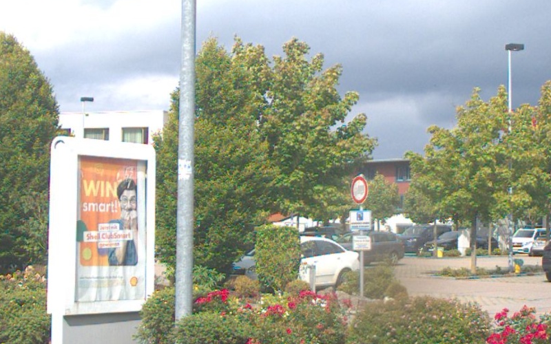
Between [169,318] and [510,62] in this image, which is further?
[510,62]

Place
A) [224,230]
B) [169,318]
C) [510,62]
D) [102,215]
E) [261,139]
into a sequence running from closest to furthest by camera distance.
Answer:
1. [169,318]
2. [102,215]
3. [224,230]
4. [261,139]
5. [510,62]

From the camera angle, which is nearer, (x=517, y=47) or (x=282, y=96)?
(x=282, y=96)

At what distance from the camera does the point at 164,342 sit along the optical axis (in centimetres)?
1276

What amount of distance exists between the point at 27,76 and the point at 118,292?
2123cm

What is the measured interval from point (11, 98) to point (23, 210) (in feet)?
11.0

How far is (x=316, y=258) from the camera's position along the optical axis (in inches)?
1164

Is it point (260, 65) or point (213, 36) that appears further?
point (260, 65)

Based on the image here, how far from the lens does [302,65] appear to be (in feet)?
109

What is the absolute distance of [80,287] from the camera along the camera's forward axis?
1302cm

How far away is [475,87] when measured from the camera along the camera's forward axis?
3890 centimetres

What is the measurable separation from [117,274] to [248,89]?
1488cm

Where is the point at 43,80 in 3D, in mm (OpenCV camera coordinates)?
(-7043, -2649, 33863)

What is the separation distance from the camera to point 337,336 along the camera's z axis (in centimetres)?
1086

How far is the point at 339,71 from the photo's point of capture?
31.8 meters

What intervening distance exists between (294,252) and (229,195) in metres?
2.39

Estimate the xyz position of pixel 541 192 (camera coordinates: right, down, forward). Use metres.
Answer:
(10.31, 0.76, 43.35)

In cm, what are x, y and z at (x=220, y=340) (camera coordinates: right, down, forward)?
(-57, 166, 1141)

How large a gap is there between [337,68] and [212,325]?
2107 centimetres

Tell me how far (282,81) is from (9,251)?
922 cm

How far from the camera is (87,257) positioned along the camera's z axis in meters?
13.1

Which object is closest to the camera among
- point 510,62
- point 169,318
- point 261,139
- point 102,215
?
point 169,318

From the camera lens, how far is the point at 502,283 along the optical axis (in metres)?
33.9
